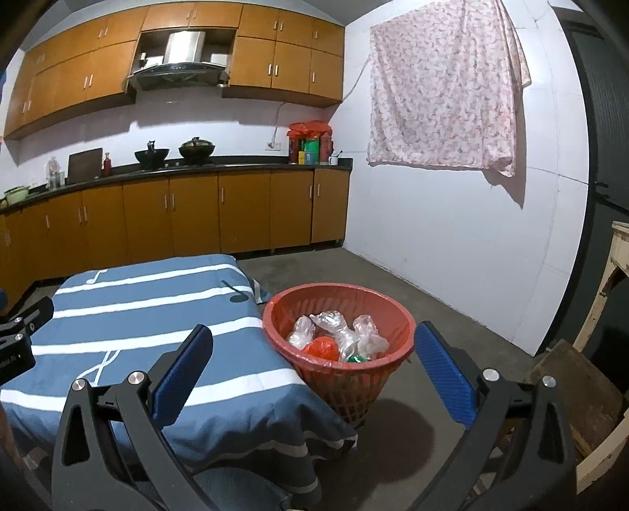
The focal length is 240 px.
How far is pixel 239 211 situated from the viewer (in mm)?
1769

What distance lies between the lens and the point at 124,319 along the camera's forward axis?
339 millimetres

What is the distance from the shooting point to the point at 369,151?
181.0cm

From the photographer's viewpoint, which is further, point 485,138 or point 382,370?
point 485,138

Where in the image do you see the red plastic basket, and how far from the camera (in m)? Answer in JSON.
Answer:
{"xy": [342, 377], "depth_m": 0.313}

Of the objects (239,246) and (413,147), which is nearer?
(413,147)

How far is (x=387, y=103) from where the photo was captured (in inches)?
61.07

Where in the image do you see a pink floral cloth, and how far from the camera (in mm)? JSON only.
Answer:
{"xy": [444, 87], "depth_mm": 1083}

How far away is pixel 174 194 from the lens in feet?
4.89

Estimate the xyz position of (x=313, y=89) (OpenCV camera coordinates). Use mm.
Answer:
(-14, -1529, 1864)

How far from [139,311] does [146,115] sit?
2.16m

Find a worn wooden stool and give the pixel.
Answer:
[574,397]

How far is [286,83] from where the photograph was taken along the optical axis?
1.74 meters

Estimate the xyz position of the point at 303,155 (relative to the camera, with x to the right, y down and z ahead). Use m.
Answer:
(-0.101, -0.924, 2.120)

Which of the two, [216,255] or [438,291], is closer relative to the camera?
[216,255]

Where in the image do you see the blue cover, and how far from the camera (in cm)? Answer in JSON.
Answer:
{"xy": [138, 311], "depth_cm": 37.3}

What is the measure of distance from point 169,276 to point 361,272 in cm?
148.4

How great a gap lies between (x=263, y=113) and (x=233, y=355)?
7.810 ft

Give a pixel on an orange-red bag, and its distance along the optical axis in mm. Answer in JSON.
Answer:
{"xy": [322, 348], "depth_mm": 326}

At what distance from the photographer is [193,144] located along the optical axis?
5.039ft

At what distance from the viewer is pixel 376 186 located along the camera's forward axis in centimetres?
184.4

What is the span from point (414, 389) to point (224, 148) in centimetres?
232.2
